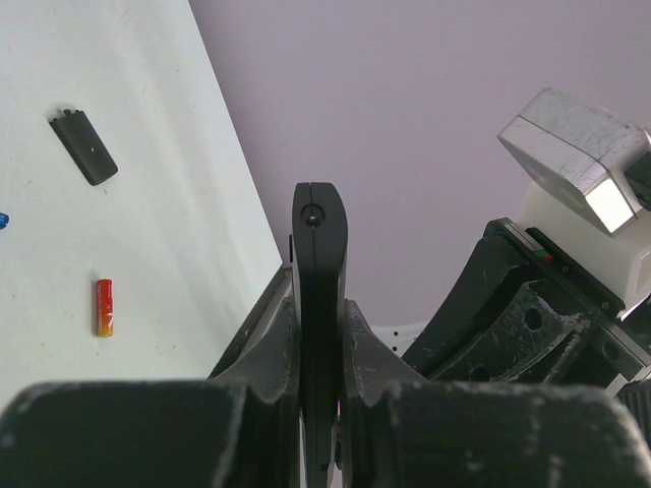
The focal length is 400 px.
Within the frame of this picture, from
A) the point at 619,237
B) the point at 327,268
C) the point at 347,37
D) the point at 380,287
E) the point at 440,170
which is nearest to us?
the point at 327,268

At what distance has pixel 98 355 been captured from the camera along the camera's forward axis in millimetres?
287

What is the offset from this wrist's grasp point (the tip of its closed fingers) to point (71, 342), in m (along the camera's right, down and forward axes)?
(-0.174, 0.047, 0.119)

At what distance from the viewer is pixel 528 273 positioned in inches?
6.14

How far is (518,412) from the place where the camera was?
33mm

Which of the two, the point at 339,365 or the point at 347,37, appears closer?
the point at 339,365

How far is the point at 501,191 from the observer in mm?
733

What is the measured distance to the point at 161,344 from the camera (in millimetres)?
358

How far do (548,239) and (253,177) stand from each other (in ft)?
2.186

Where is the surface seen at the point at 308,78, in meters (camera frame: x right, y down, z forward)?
(-0.036, -0.299, 0.702)

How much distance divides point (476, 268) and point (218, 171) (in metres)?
0.481

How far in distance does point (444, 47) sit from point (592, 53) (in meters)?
0.237

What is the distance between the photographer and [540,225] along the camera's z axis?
0.167 metres

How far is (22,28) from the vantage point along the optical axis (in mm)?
297

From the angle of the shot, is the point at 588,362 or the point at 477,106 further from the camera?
the point at 477,106

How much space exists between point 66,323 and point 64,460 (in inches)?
11.33

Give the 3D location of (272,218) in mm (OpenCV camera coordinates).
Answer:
(-114, -59, 798)

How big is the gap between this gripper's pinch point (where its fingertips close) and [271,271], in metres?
0.545

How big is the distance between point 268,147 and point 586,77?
0.559 metres

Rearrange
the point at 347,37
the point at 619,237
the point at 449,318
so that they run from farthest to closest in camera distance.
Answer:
1. the point at 347,37
2. the point at 449,318
3. the point at 619,237

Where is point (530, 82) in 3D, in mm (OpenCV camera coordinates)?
(339, -277, 662)

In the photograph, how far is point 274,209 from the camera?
0.792 metres

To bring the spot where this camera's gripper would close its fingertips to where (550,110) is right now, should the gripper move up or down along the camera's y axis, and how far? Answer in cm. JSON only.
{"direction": "up", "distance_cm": 6.3}

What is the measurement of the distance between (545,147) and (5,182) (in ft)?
0.998

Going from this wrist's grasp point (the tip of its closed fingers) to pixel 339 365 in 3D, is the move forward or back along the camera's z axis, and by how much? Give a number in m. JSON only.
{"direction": "back", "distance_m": 0.048}

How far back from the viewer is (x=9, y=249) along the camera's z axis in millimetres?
243

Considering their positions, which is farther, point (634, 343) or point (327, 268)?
point (634, 343)
